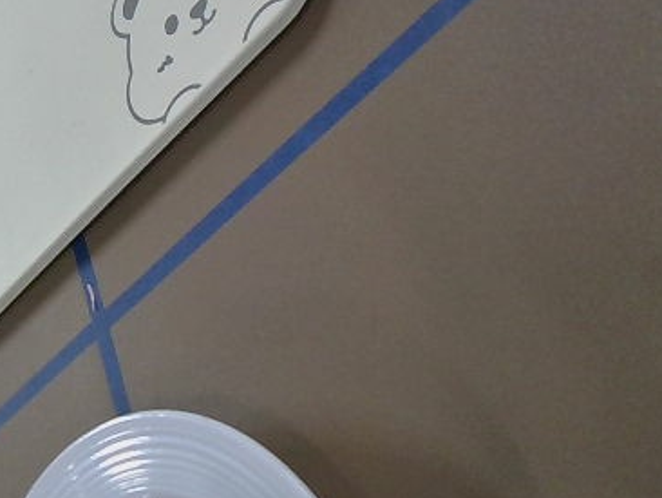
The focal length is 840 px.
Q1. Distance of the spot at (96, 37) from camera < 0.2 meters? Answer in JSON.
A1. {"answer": false}

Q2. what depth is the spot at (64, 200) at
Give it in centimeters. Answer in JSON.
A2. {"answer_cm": 42.0}

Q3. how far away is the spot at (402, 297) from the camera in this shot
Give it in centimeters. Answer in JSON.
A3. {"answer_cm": 28.7}

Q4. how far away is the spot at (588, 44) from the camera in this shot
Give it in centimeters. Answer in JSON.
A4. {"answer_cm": 26.4}

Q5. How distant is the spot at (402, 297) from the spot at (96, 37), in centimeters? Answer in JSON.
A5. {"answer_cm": 24.1}

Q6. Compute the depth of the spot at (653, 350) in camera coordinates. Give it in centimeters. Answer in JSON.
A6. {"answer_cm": 23.6}

